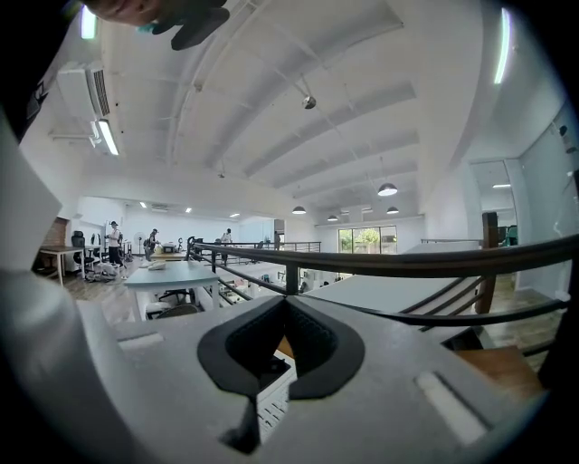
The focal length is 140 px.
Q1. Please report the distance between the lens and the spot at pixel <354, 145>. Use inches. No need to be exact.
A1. 124 inches

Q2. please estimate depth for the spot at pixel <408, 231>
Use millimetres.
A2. 4364 millimetres

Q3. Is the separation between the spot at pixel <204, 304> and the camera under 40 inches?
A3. No

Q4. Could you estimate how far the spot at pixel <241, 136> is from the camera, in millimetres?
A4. 2818 millimetres

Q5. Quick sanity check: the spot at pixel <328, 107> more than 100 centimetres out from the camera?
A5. Yes

